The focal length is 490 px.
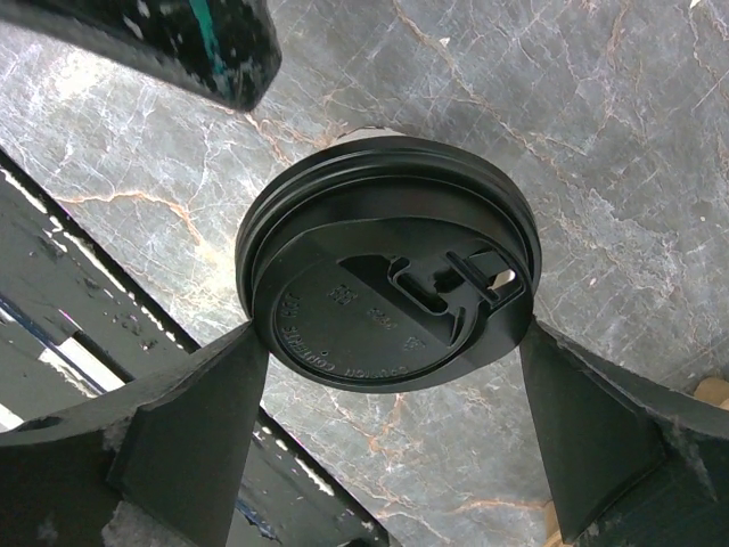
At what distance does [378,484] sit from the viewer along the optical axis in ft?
1.203

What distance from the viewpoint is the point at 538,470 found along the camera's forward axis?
36.8 cm

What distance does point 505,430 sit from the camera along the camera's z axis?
349mm

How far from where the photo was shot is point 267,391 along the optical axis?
0.326 m

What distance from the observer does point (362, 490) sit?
36.8cm

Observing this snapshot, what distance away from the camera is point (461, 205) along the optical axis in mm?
115

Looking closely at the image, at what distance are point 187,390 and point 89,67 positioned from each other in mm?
212

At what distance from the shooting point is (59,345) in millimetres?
304

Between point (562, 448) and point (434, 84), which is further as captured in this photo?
point (434, 84)

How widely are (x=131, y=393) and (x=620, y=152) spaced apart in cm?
26.9

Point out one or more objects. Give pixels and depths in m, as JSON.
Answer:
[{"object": "black lid", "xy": [391, 296], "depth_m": 0.128}, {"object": "grey marble counter", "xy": [658, 148], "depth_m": 0.265}]

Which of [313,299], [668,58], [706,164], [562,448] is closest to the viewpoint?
[562,448]

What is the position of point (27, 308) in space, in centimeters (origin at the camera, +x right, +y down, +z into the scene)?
(-19.2, 2.0, 29.4)

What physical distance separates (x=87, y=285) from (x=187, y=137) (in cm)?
10.7

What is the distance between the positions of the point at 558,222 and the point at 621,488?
0.224 m

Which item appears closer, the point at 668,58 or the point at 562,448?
the point at 562,448

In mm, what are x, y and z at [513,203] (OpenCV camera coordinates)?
(38, -18, 125)

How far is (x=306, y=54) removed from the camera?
24.1 centimetres
